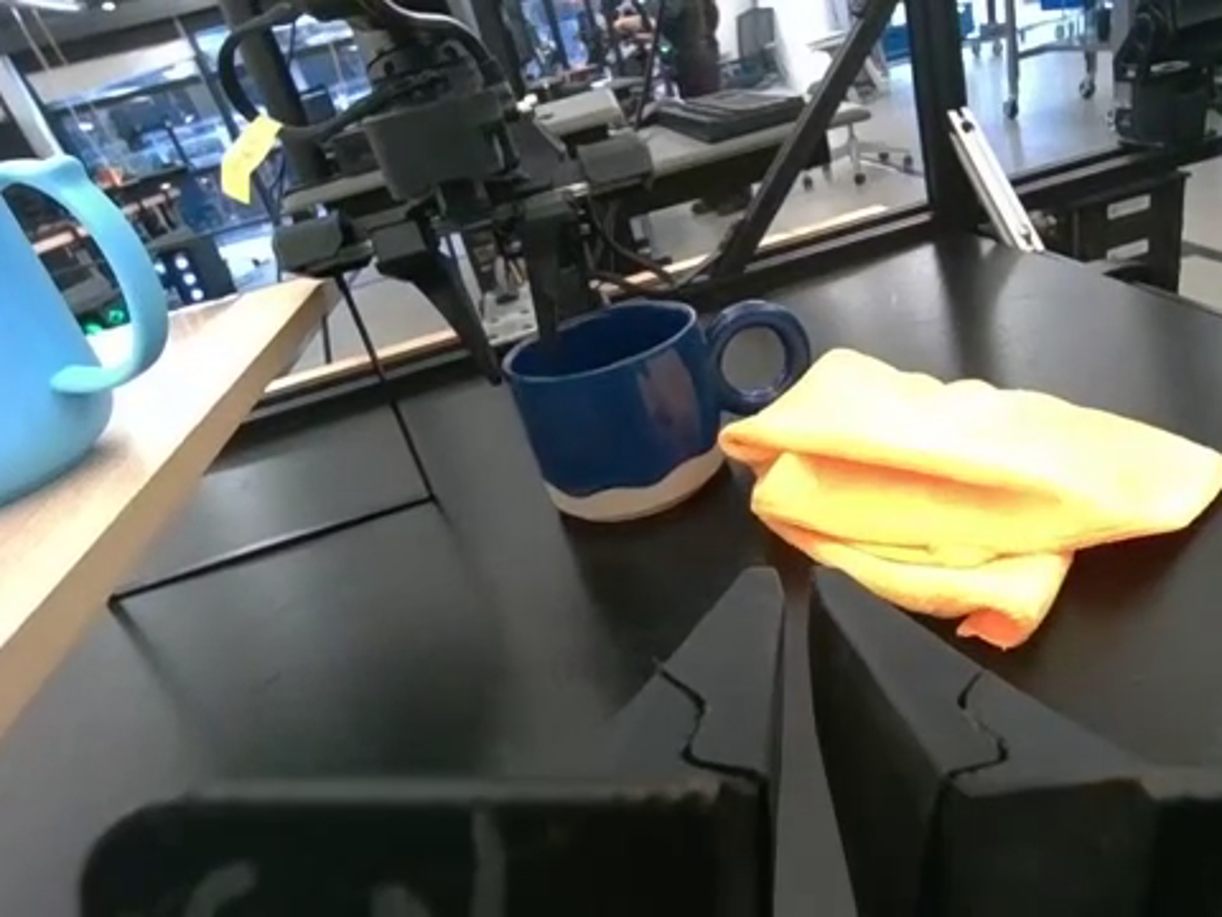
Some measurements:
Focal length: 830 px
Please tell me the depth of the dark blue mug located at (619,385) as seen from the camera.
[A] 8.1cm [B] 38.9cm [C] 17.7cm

B

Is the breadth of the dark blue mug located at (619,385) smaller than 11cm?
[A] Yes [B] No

B

